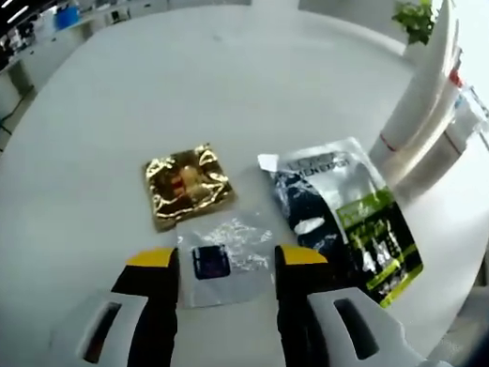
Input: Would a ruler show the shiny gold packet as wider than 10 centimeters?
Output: No.
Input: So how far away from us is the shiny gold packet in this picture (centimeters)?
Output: Roughly 15.5 centimeters.
